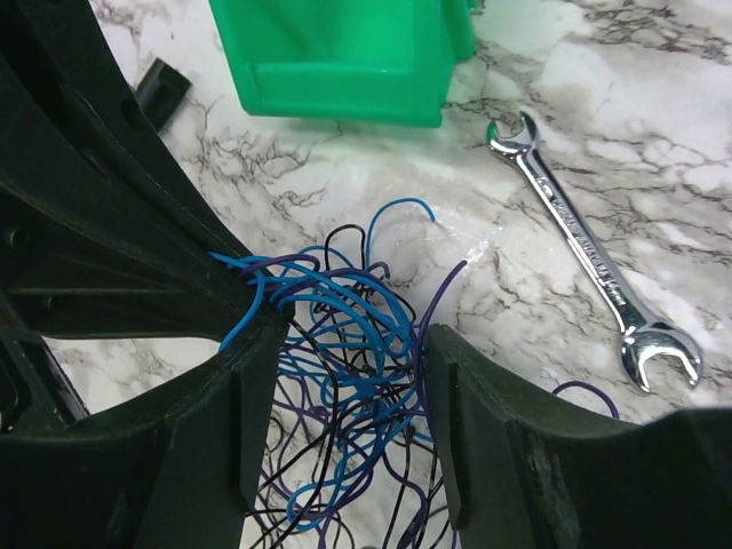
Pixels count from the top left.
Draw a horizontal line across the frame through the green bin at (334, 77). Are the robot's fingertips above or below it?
below
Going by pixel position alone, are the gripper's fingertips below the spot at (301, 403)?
no
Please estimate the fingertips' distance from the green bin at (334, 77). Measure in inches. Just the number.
5.6
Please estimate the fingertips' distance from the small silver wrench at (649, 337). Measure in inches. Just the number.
5.1
